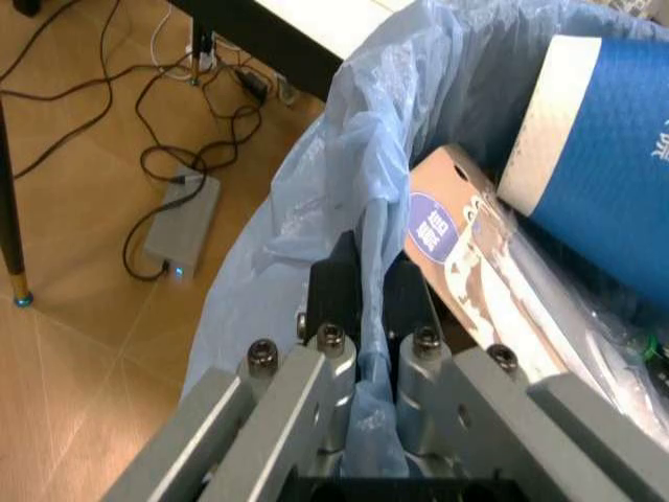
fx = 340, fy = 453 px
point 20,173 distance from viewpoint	0.892 m
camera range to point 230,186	1.117 m
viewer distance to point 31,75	1.022 m
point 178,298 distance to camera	0.912 m
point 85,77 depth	1.085 m
